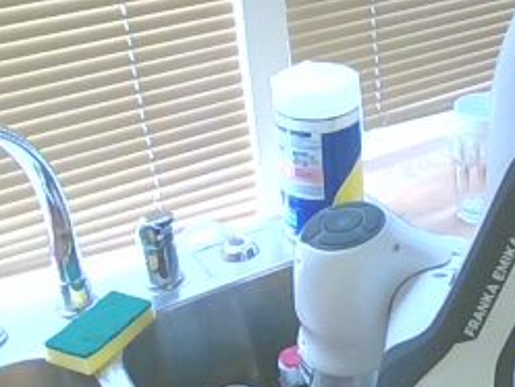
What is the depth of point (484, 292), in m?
0.518
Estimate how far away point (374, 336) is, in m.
0.616
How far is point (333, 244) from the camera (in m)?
0.644
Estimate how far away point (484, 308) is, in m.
0.522
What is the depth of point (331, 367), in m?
0.690
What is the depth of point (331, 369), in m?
0.690
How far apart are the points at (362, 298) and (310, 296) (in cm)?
4.3
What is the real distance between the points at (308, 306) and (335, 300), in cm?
2.9
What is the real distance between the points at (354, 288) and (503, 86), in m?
0.228
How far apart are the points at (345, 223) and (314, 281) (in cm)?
5.3
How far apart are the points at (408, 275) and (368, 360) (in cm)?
9.4
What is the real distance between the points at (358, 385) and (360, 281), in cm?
9.2
